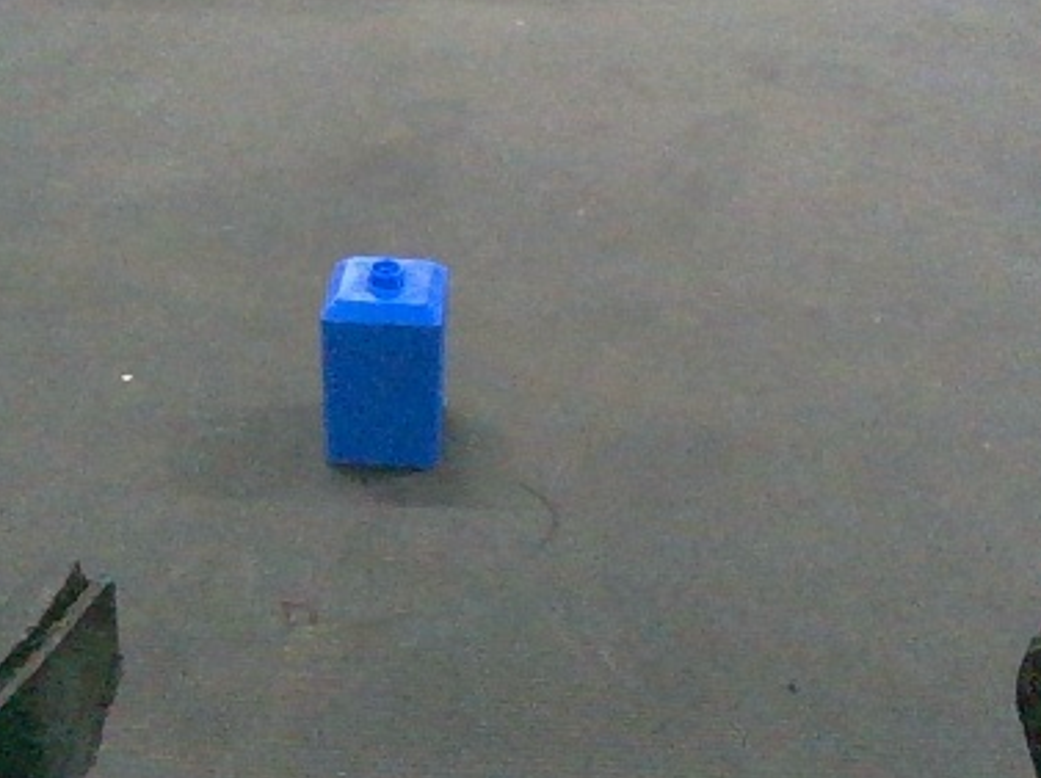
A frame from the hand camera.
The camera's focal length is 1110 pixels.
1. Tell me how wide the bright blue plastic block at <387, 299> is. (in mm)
About 44 mm.
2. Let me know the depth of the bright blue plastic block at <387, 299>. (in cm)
About 41.0 cm.
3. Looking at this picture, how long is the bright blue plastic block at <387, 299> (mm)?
About 80 mm.
